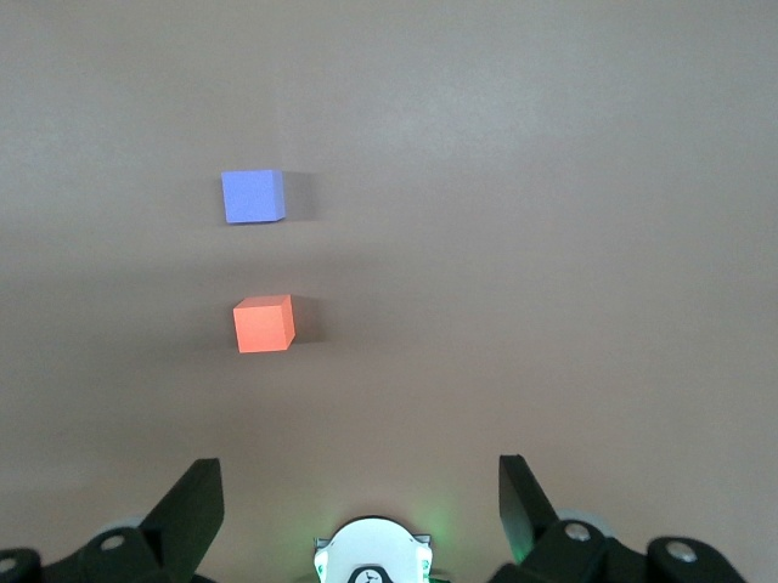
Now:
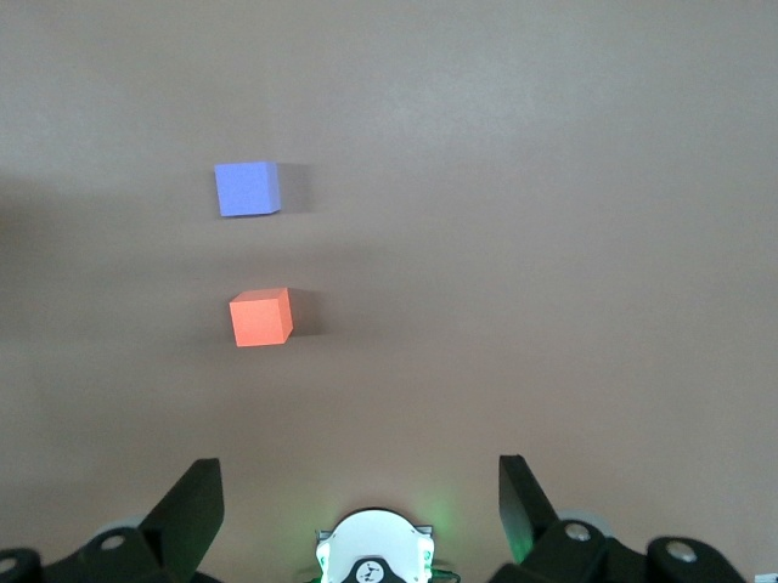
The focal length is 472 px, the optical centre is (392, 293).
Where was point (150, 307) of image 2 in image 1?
[153, 312]
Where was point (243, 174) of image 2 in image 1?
[250, 182]
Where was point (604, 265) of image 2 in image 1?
[604, 276]
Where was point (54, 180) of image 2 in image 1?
[61, 185]
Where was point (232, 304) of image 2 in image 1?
[236, 310]
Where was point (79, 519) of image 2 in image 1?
[77, 524]
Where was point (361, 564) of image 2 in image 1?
[360, 572]
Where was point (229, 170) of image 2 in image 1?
[235, 178]
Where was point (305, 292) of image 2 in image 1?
[308, 299]
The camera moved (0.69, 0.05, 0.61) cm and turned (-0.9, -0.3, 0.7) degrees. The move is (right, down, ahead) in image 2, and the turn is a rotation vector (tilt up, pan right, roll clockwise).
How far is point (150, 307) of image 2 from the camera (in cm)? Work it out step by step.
Same point in image 1: (153, 312)
Lens distortion: small
Corrected for the turn = (153, 312) rotated by (0.9, 0.3, -0.7) degrees = (156, 307)
Shift in x = 156 - 150 = 6 px, too small to triangulate
Depth by eye: about 65.2 cm
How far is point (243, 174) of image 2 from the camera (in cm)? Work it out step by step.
Same point in image 1: (250, 182)
Lens distortion: small
Corrected for the turn = (250, 182) rotated by (0.9, 0.3, -0.7) degrees = (251, 176)
Shift in x = 251 - 243 = 8 px, too small to triangulate
Depth by eye: about 54.4 cm
